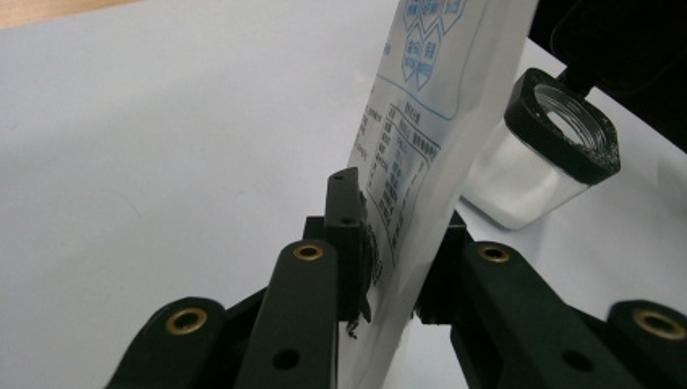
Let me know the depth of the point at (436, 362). 0.183 metres
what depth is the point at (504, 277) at 0.065 metres
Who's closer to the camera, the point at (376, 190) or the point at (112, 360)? the point at (376, 190)
